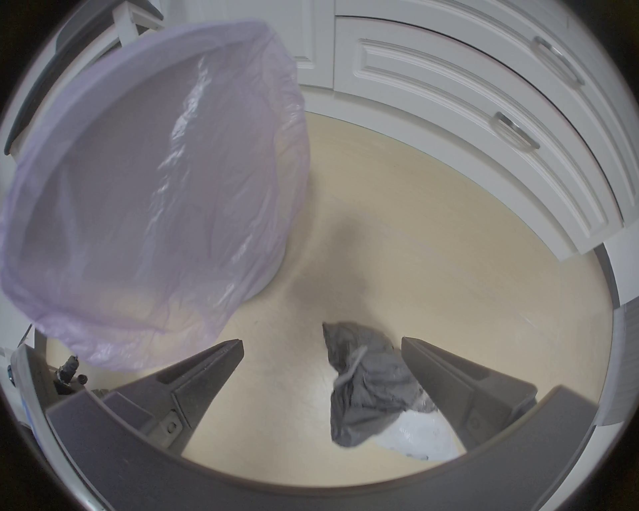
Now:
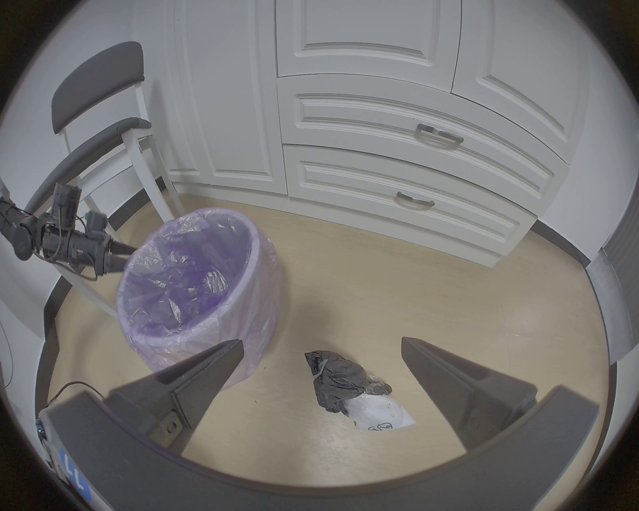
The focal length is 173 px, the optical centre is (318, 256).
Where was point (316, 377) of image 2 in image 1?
[340, 380]
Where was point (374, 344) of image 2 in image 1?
[429, 322]
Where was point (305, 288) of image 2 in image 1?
[339, 212]
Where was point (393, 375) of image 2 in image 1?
hidden
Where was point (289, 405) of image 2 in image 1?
[280, 387]
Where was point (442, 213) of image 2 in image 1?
[542, 166]
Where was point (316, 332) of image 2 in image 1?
[346, 282]
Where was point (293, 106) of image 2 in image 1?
out of view
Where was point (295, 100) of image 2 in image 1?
out of view
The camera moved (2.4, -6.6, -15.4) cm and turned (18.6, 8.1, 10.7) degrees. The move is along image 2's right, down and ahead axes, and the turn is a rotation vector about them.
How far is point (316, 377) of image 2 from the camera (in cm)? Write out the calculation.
In image 1: (340, 380)
Lens distortion: too large to triangulate
Depth: about 22.6 cm
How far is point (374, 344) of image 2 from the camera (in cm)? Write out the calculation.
In image 1: (429, 322)
Lens distortion: too large to triangulate
Depth: about 34.8 cm
